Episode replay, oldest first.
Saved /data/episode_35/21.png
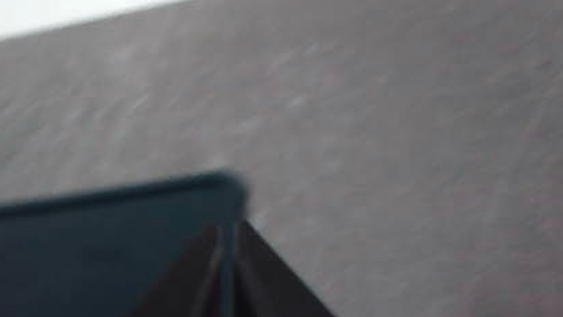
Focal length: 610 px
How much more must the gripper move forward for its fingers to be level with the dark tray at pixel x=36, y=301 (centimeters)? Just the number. 21.6
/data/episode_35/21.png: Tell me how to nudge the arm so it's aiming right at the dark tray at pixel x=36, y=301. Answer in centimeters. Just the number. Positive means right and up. (-12.0, -19.3)
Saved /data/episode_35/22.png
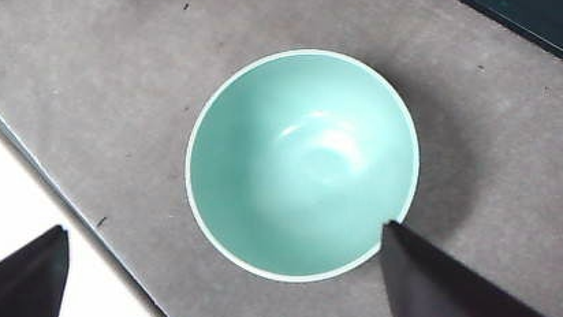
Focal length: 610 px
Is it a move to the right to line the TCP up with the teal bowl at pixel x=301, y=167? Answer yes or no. yes
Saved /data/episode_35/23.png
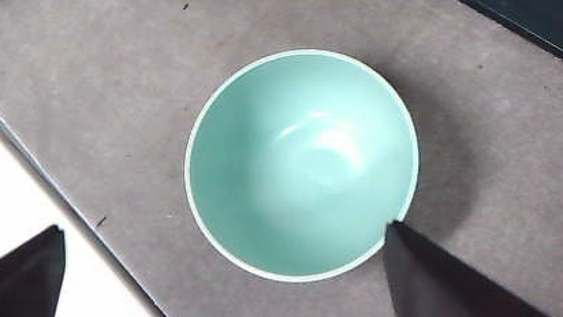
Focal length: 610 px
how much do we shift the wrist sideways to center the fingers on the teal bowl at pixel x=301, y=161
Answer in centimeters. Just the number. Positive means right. 4.5
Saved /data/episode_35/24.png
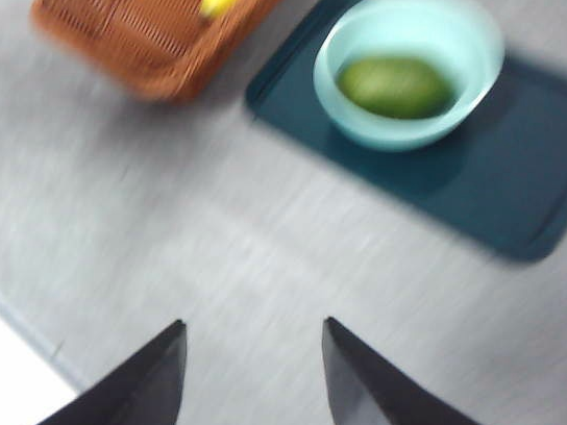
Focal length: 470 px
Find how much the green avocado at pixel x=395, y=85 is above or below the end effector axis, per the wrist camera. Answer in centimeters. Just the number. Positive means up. 4.1
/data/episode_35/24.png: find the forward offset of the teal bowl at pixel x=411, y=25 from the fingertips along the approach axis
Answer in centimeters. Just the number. 28.8
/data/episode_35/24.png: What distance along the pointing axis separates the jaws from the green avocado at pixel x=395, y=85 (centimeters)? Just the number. 24.3
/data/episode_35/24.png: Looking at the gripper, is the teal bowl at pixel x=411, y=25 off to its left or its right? right
